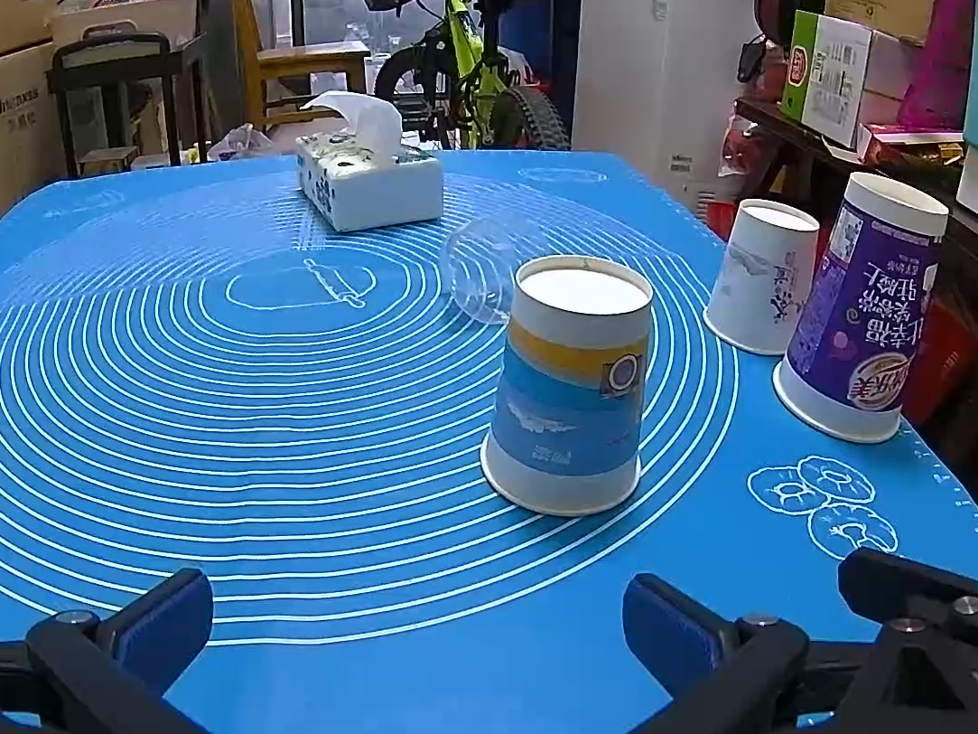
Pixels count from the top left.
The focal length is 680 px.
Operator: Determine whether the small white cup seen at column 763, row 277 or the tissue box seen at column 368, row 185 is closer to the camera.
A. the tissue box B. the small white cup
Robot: B
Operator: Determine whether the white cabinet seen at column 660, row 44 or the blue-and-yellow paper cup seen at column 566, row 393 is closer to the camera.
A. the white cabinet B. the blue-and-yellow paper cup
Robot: B
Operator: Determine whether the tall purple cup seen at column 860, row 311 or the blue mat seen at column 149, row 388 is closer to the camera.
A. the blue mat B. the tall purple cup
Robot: B
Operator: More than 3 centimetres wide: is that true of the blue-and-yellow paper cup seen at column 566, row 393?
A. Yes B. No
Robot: A
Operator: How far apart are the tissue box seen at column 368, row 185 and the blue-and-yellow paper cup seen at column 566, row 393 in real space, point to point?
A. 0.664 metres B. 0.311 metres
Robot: B
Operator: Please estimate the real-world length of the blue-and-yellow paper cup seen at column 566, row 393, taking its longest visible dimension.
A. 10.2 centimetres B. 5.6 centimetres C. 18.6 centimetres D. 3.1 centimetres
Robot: A
